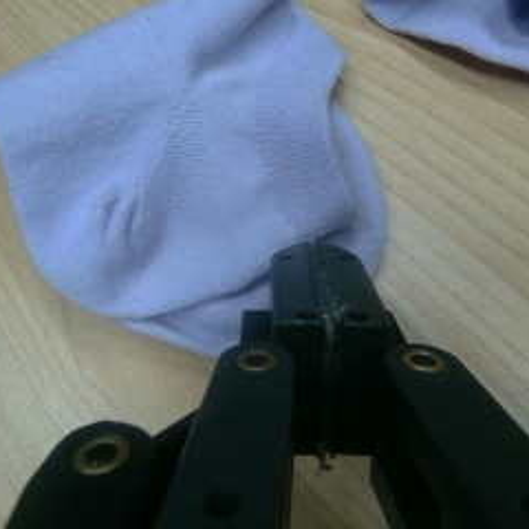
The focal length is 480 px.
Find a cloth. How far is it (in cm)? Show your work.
Location: (184, 157)
Opposite edges: (20, 226), (352, 130)
Size in pixels = sqrt((352 - 20)^2 + (226 - 130)^2) = 346 px
Actual size ≈ 8.5 cm
Depth = focal length * actual size / size in pixels = 480 * 8.5 / 346 = 11.8 cm
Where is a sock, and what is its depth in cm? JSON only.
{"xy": [512, 31], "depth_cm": 12.9}
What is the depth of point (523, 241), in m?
0.117
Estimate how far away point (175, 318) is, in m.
0.098
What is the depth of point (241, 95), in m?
0.115
